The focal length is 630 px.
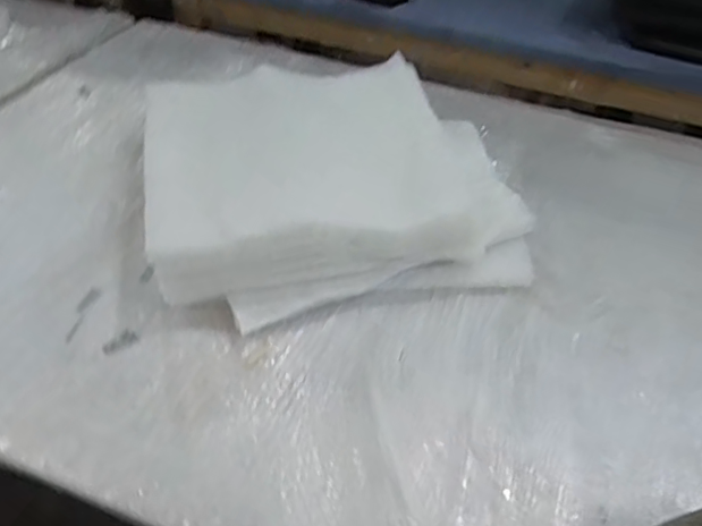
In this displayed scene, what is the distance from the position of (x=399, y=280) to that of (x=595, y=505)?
409mm

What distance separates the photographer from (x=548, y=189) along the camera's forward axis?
1229 millimetres

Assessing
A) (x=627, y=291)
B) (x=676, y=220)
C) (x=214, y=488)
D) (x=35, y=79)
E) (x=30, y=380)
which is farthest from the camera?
(x=35, y=79)

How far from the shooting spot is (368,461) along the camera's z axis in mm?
806

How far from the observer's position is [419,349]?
3.044 ft

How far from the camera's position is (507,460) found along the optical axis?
32.18 inches

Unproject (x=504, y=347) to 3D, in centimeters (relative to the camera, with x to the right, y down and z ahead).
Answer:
(22.9, 12.7, 96.1)

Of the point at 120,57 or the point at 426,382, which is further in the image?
the point at 120,57

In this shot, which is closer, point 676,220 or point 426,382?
point 426,382

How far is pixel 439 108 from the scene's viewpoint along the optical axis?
1.56 m

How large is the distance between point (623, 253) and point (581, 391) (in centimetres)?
30.2

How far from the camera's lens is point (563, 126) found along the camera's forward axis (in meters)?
1.42

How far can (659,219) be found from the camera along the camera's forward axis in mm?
1166

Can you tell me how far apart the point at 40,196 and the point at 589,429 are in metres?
0.97

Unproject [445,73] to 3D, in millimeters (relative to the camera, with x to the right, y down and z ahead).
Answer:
(241, -488, 1639)

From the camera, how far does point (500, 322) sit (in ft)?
3.27

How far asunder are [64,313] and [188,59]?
0.83 metres

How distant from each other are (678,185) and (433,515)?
0.84 meters

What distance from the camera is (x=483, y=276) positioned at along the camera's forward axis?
40.65 inches

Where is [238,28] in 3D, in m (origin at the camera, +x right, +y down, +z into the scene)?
(-0.306, -0.638, 1.716)

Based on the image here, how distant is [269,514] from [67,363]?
14.73 inches

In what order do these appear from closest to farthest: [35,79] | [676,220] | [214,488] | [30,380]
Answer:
[214,488] → [30,380] → [676,220] → [35,79]

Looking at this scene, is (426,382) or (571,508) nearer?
(571,508)
